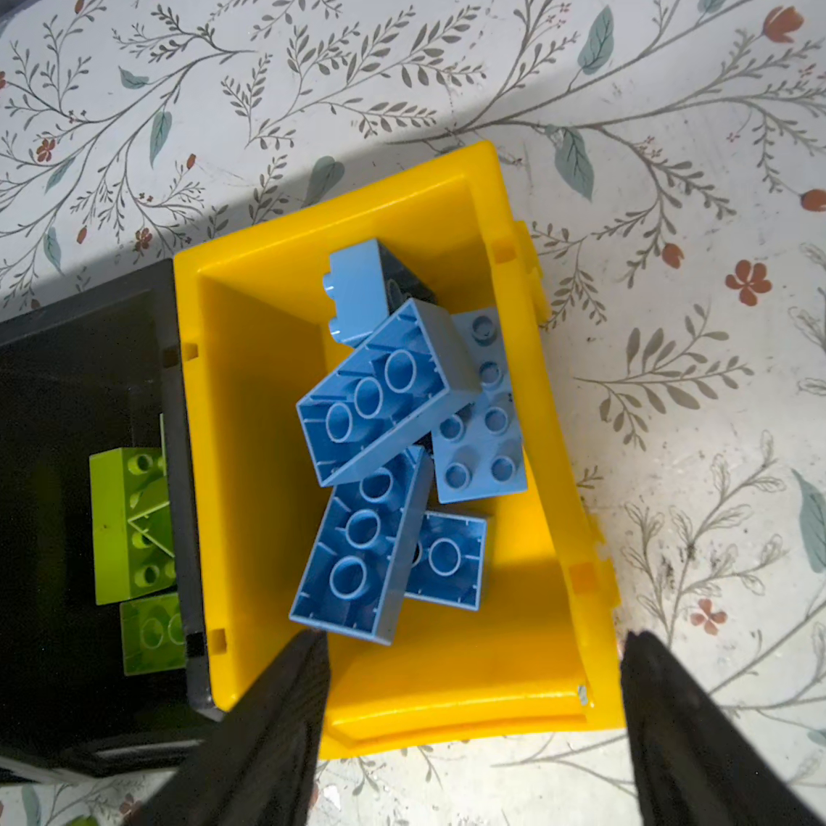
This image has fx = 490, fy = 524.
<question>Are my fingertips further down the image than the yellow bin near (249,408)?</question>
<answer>Yes.</answer>
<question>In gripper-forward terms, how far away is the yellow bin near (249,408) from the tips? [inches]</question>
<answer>About 3.7 in.</answer>
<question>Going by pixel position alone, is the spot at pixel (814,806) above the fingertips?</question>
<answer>No.</answer>
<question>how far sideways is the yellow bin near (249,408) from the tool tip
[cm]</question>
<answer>About 8.6 cm to the left, I think.</answer>
